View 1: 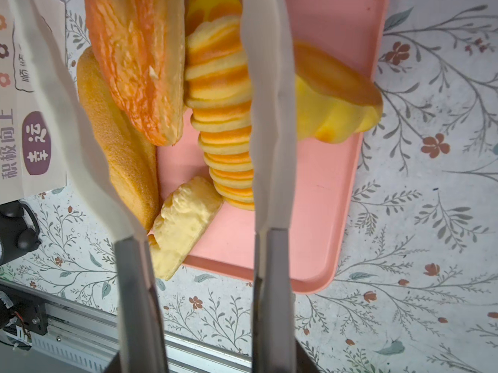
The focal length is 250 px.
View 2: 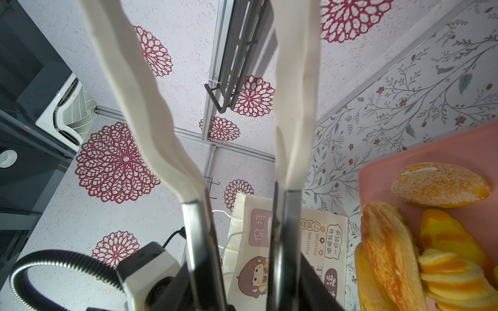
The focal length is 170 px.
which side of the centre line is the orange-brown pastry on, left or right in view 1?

left

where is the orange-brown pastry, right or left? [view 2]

right

